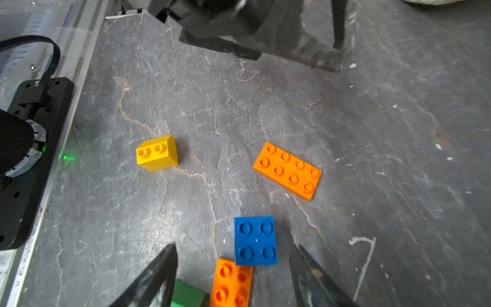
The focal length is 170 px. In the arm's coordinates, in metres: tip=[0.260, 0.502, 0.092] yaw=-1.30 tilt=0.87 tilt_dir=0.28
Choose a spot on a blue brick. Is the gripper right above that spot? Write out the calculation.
Blue brick: at (254, 229)
Spot straight below the gripper: (237, 247)
Error right in the picture ≈ 0.013 m
Error up in the picture ≈ 0.012 m
Picture right, in the arm's axes = (cos(yaw), sin(yaw)) = (cos(-1.30), sin(-1.30)) = (0.267, -0.964)
Picture up, in the arm's axes = (-sin(yaw), cos(yaw)) = (0.964, 0.267)
Move = error right × picture right + error up × picture up = 0.013 × (0.267, -0.964) + 0.012 × (0.964, 0.267) = (0.015, -0.009) m
New position = tip + move = (0.260, 0.502) + (0.015, -0.009) = (0.275, 0.493) m
Distance to move = √(0.015² + (-0.009)²) = 0.017 m
Lined up (within 0.02 m)? 0.017 < 0.02, so yes
